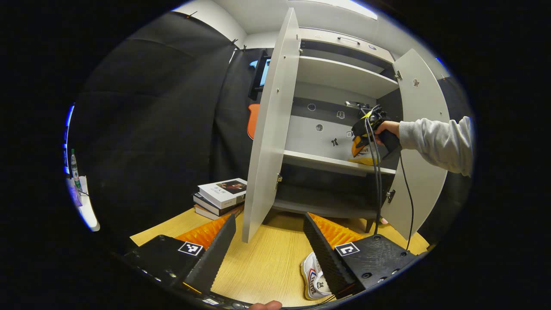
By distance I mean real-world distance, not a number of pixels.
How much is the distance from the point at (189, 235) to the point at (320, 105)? About 69.3 cm.
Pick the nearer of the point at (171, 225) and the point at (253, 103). The point at (171, 225).
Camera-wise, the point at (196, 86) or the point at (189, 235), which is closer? The point at (189, 235).
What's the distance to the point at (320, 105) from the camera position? About 59.5 cm.
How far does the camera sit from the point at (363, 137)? About 32.5 cm.
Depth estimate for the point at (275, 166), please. About 32.2 cm.
